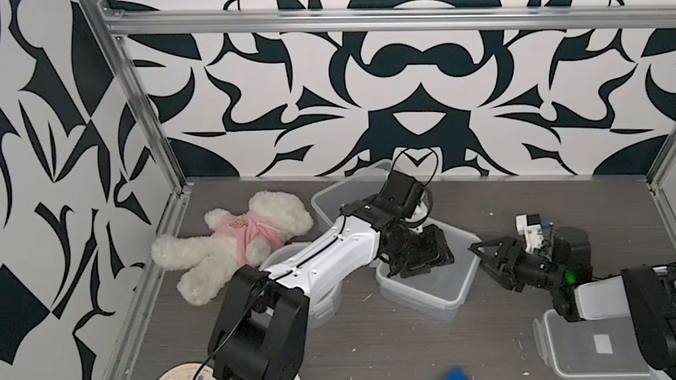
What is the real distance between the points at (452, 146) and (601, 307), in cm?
59.4
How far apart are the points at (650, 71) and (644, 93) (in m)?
0.05
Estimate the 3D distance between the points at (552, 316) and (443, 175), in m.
0.45
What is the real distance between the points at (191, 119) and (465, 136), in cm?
62.4
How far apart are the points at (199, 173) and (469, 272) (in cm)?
72.8
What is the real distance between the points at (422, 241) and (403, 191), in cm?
11.5
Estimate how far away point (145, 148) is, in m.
1.14
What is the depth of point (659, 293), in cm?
59.6
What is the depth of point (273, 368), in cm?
54.1
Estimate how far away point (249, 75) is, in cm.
104.8
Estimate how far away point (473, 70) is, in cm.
105.7
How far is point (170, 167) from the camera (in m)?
1.20
